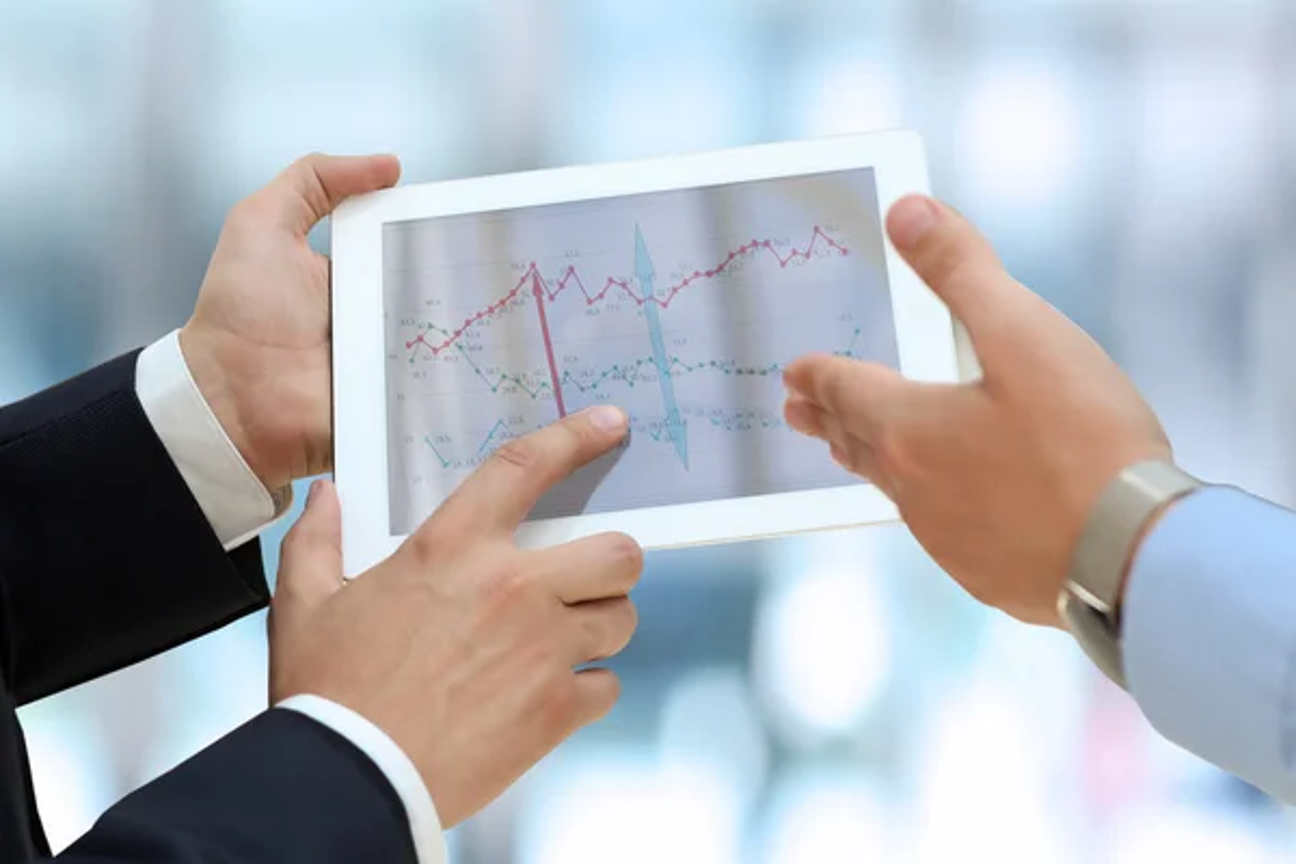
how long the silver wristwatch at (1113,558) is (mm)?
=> Estimated 57 millimetres.
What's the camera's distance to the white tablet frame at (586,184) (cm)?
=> Depth: 68.1 centimetres.
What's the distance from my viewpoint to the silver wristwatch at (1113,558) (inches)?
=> 20.7 inches, roughly.
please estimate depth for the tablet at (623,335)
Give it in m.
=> I'd say 0.670 metres.
